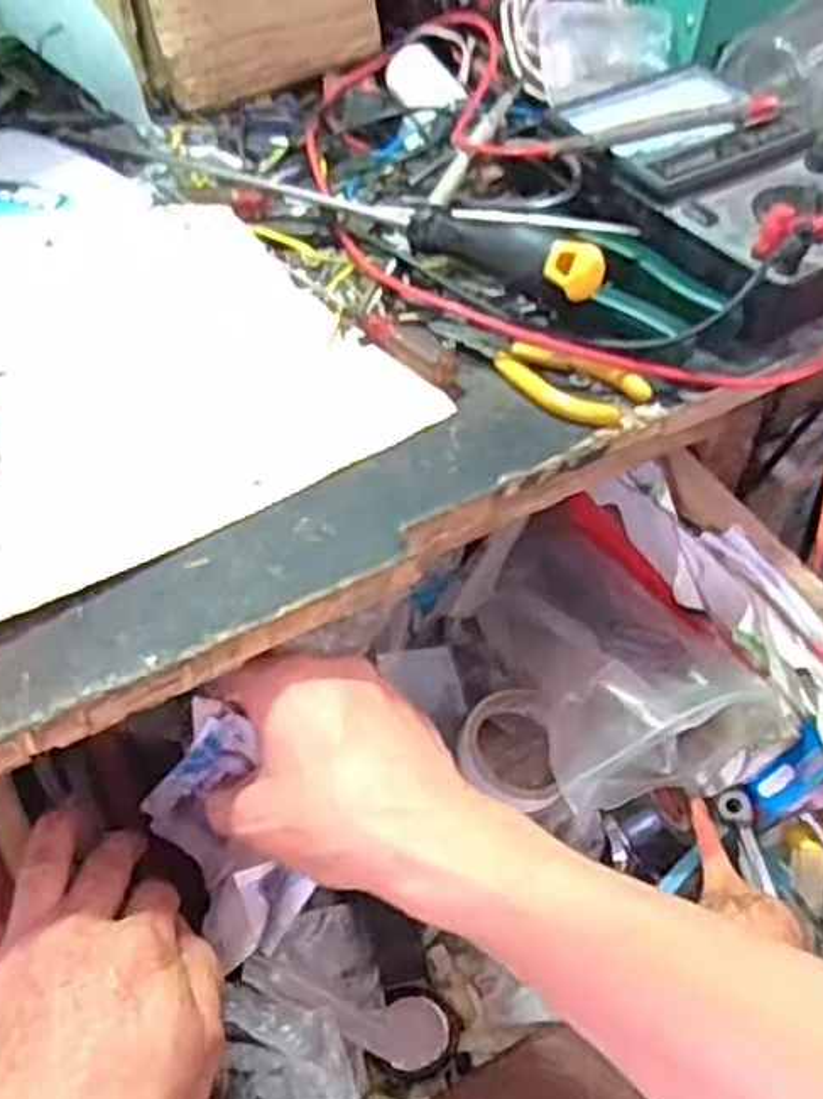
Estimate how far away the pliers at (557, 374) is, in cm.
45.9
